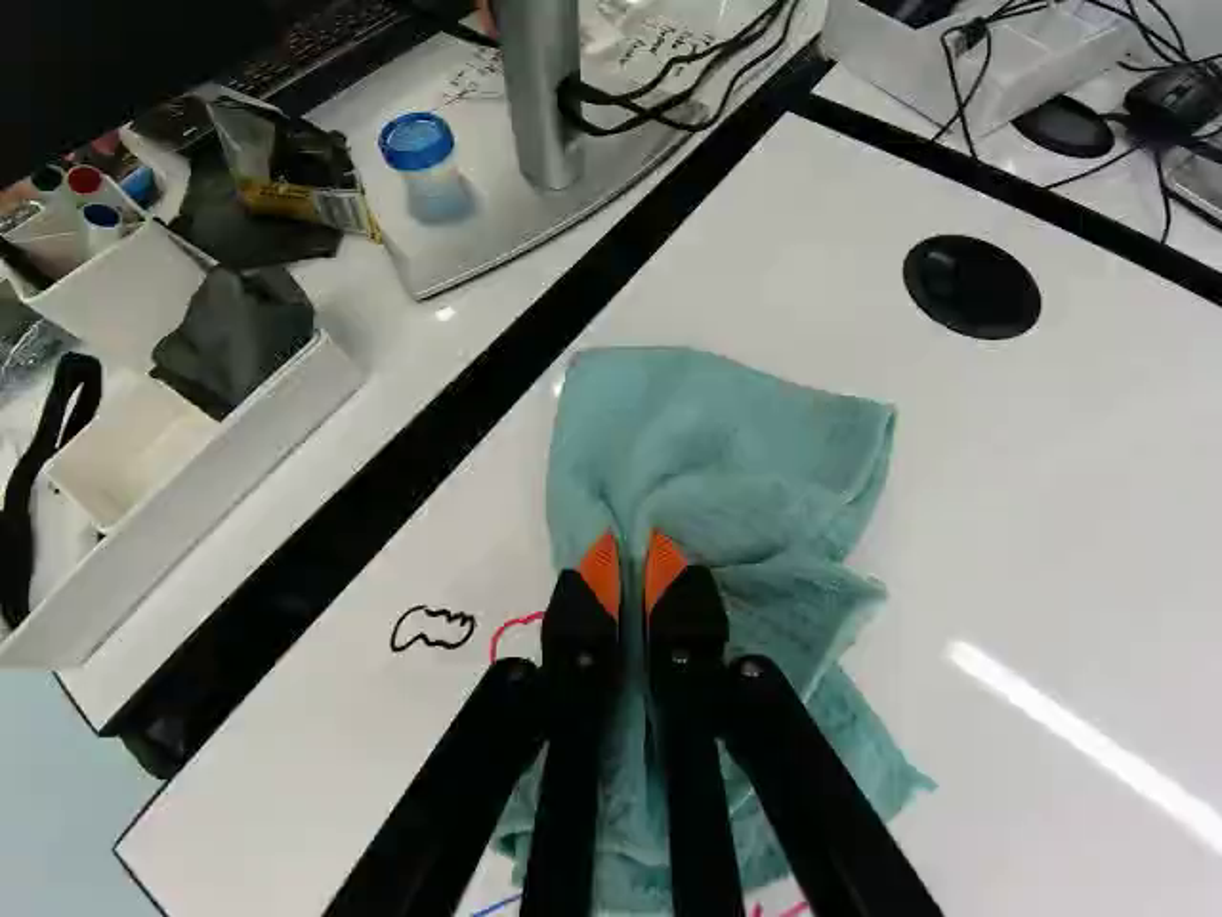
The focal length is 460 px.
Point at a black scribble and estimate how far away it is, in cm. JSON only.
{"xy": [455, 625], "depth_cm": 21.4}
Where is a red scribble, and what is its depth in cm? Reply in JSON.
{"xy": [527, 619], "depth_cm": 21.5}
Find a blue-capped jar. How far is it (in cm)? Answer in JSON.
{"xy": [417, 142], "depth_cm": 35.5}
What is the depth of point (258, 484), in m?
0.295
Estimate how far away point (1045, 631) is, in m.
0.214
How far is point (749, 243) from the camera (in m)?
0.312
